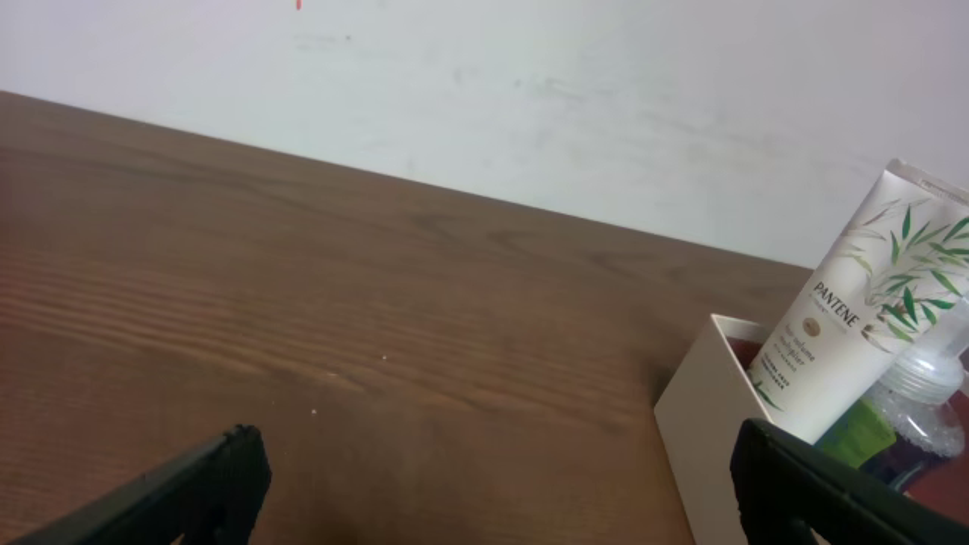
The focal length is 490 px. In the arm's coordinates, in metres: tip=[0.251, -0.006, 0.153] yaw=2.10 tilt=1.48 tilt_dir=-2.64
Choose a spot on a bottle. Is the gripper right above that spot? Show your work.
Bottle: at (897, 436)
Going straight down, the gripper lands: below the picture
Offset right in the picture ~ 0.238 m
Offset up in the picture ~ 0.108 m
Picture right, in the arm's axes = (cos(yaw), sin(yaw)) = (cos(2.10), sin(2.10)) = (-0.505, 0.863)
Picture up, in the arm's axes = (-sin(yaw), cos(yaw)) = (-0.863, -0.505)
Move = offset right * picture right + offset up * picture up = 0.238 * (-0.505, 0.863) + 0.108 * (-0.863, -0.505) = (-0.213, 0.151) m
New position = tip + move = (0.251, -0.006) + (-0.213, 0.151) = (0.038, 0.145) m
Length of the move = sqrt((-0.213)**2 + 0.151**2) = 0.261 m
Lined up (within 0.02 m)? 0.261 >= 0.02, so no
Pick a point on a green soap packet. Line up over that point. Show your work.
Green soap packet: at (859, 436)
Going straight down, the gripper lands: below the picture
Offset right in the picture ~ 0.232 m
Offset up in the picture ~ 0.117 m
Picture right, in the arm's axes = (cos(yaw), sin(yaw)) = (cos(2.10), sin(2.10)) = (-0.505, 0.863)
Picture up, in the arm's axes = (-sin(yaw), cos(yaw)) = (-0.863, -0.505)
Move = offset right * picture right + offset up * picture up = 0.232 * (-0.505, 0.863) + 0.117 * (-0.863, -0.505) = (-0.218, 0.141) m
New position = tip + move = (0.251, -0.006) + (-0.218, 0.141) = (0.033, 0.135) m
Length of the move = sqrt((-0.218)**2 + 0.141**2) = 0.260 m
Lined up before moving (within 0.02 m)? 0.260 >= 0.02, so no
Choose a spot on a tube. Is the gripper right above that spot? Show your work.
Tube: at (886, 285)
Going straight down, the gripper lands: below the picture
Offset right in the picture ~ 0.191 m
Offset up in the picture ~ 0.126 m
Picture right, in the arm's axes = (cos(yaw), sin(yaw)) = (cos(2.10), sin(2.10)) = (-0.505, 0.863)
Picture up, in the arm's axes = (-sin(yaw), cos(yaw)) = (-0.863, -0.505)
Move = offset right * picture right + offset up * picture up = 0.191 * (-0.505, 0.863) + 0.126 * (-0.863, -0.505) = (-0.205, 0.101) m
New position = tip + move = (0.251, -0.006) + (-0.205, 0.101) = (0.046, 0.095) m
Length of the move = sqrt((-0.205)**2 + 0.101**2) = 0.229 m
Lined up (within 0.02 m)? 0.229 >= 0.02, so no
